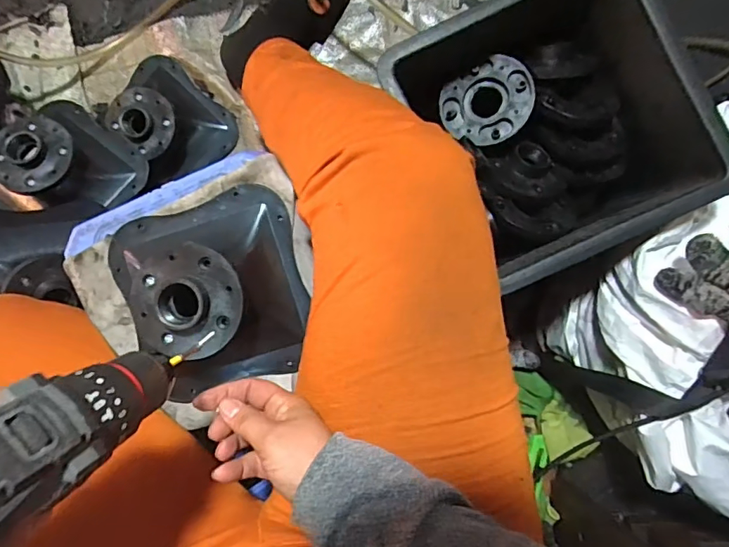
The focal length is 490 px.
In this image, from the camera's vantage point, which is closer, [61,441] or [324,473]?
[61,441]

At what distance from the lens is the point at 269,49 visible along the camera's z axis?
0.573 meters

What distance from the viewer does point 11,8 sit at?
28.98 inches

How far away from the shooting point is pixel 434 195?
1.172 ft

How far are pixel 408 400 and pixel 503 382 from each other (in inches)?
3.09

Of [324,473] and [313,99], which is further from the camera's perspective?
[313,99]

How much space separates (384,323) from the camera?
0.355 m

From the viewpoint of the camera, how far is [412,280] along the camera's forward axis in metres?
0.351

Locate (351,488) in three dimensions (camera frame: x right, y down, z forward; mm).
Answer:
(-8, 134, 308)

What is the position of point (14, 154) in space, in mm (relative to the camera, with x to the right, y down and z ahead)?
(-429, -146, 581)

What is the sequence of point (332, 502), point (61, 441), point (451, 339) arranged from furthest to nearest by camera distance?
1. point (451, 339)
2. point (332, 502)
3. point (61, 441)

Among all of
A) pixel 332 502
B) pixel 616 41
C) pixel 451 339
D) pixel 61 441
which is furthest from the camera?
pixel 616 41

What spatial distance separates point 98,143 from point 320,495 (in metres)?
0.575

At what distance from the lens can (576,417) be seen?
72.1 cm

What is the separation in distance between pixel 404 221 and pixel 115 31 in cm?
66.0

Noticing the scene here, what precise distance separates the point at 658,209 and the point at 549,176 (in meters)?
0.124

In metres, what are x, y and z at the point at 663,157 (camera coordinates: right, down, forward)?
(0.307, -0.119, 0.522)

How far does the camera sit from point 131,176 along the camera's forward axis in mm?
638

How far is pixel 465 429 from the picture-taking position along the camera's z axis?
0.350 m

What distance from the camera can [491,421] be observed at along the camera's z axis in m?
0.362

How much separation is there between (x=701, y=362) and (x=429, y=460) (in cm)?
33.9

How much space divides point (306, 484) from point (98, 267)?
1.058 feet
